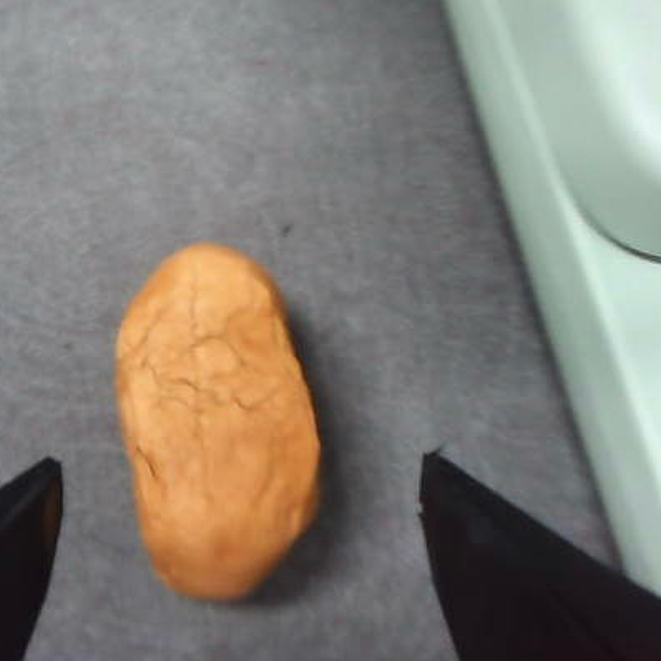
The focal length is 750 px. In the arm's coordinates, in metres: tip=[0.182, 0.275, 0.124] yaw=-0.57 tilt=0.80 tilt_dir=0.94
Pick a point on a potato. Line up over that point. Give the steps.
Potato: pixel (218, 424)
Spot straight below the gripper: (226, 529)
Offset right in the picture: about -0.003 m
Offset up in the picture: about 0.024 m
Picture right, in the arm's axes = (cos(yaw), sin(yaw)) = (cos(-0.57), sin(-0.57)) = (0.842, -0.540)
Picture up, in the arm's axes = (-sin(yaw), cos(yaw)) = (0.540, 0.842)
Move = offset right * picture right + offset up * picture up = -0.003 * (0.842, -0.540) + 0.024 * (0.540, 0.842) = (0.010, 0.022) m
Target = tip + move = (0.182, 0.275) + (0.010, 0.022) = (0.192, 0.297) m
Distance to move = sqrt(0.010^2 + 0.022^2) = 0.024 m
Already lined up (within 0.02 m)? 0.024 >= 0.02, so no
